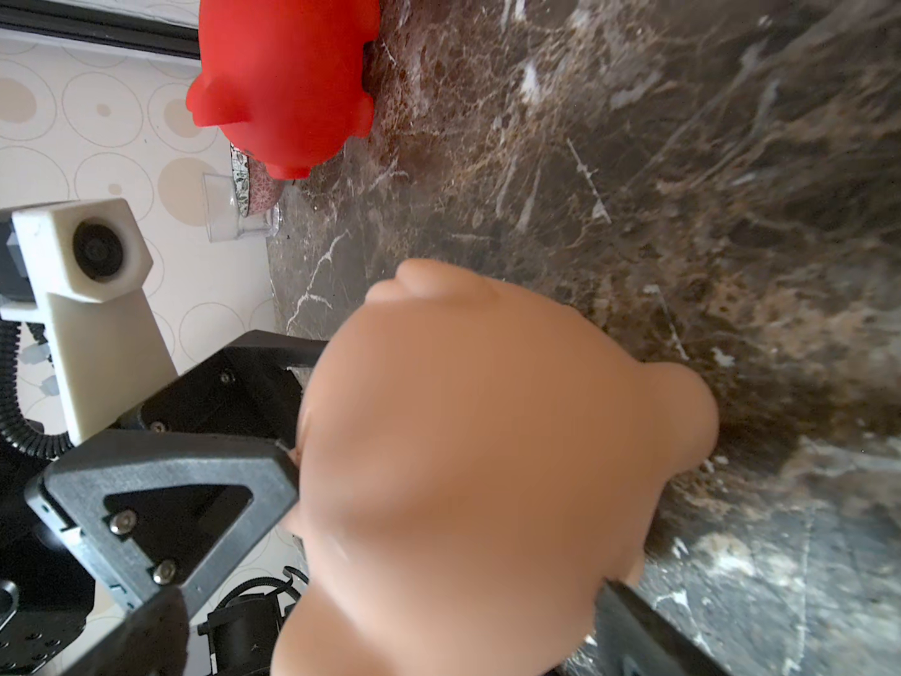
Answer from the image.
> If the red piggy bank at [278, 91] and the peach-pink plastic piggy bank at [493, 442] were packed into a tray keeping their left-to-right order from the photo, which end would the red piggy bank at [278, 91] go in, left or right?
left
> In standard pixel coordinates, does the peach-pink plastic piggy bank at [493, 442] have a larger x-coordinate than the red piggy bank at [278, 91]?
yes
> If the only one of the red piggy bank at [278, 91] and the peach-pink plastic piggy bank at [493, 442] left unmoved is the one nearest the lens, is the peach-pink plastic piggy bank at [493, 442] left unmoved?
yes
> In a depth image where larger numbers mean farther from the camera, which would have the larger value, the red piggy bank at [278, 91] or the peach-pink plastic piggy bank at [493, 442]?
the red piggy bank
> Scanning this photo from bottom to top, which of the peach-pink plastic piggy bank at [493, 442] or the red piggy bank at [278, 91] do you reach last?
the red piggy bank
